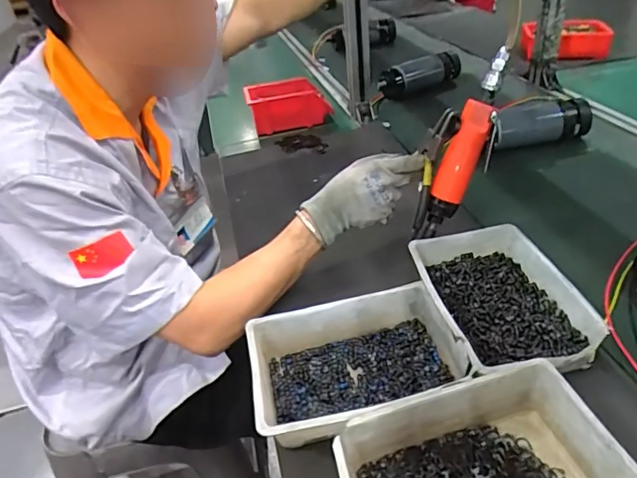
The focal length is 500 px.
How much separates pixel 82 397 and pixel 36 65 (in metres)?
0.449

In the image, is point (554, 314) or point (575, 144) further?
point (575, 144)

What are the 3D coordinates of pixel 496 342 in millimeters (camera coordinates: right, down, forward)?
(188, 109, 520)

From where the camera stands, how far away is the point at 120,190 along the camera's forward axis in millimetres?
571

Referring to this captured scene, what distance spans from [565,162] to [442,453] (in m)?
0.669

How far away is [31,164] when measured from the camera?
0.503 meters

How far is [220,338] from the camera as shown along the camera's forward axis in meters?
0.587

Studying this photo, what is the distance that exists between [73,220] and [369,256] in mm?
381

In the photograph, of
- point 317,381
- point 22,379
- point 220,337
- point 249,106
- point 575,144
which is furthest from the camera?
point 249,106

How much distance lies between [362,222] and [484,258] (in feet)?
0.529

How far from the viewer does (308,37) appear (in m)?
1.802

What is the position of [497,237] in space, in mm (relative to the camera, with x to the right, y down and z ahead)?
(228, -1, 628)

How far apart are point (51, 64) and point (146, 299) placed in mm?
287

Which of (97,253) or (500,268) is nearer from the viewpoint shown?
(97,253)

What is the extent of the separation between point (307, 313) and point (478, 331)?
0.187m

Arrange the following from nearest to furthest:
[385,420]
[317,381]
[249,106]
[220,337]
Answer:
[385,420] → [317,381] → [220,337] → [249,106]

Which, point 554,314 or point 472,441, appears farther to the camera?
point 554,314

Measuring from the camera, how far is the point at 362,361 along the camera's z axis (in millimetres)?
536

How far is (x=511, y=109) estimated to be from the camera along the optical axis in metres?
0.936

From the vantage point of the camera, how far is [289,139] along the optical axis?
3.582 feet

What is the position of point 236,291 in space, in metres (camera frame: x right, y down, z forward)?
(-0.095, 0.061, 0.585)

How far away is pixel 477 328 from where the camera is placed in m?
0.541

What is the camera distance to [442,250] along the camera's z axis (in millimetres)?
622
